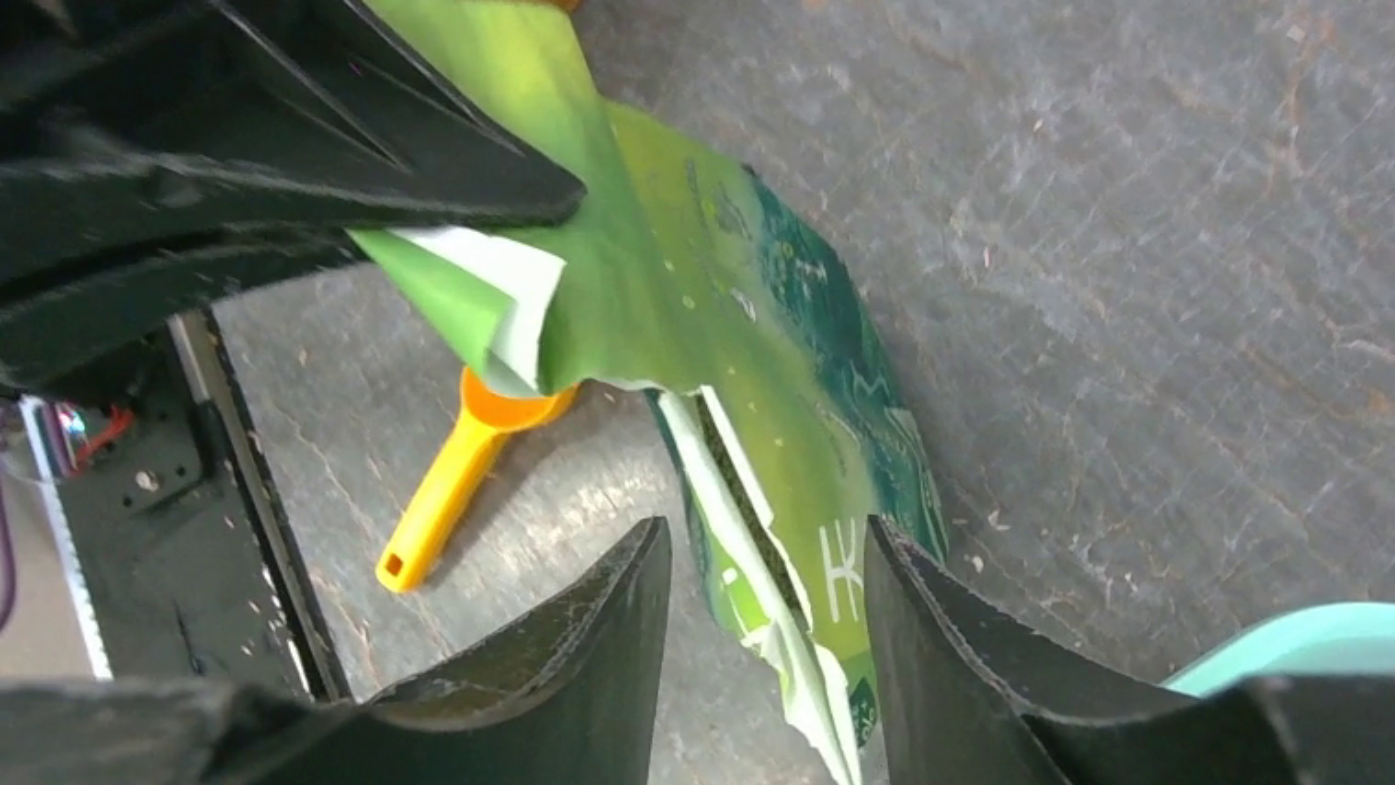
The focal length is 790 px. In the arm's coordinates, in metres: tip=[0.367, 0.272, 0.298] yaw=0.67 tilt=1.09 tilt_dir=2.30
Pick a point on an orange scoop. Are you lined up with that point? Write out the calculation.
Orange scoop: pixel (408, 546)
Going straight down, the gripper lands at: (795, 554)
Gap right in the image: about -0.237 m
Gap up in the image: about 0.022 m
Image right, in the arm's axes = (cos(yaw), sin(yaw)) = (cos(0.67), sin(0.67)) = (0.784, 0.621)
Image up, in the arm's axes = (-sin(yaw), cos(yaw)) = (-0.621, 0.784)
Move = gap right * image right + gap up * image up = -0.237 * (0.784, 0.621) + 0.022 * (-0.621, 0.784) = (-0.199, -0.130) m
New position = tip + move = (0.367, 0.272) + (-0.199, -0.130) = (0.168, 0.142) m
Distance to move = sqrt((-0.199)^2 + (-0.130)^2) = 0.238 m
Lined up (within 0.02 m)? 0.238 >= 0.02, so no
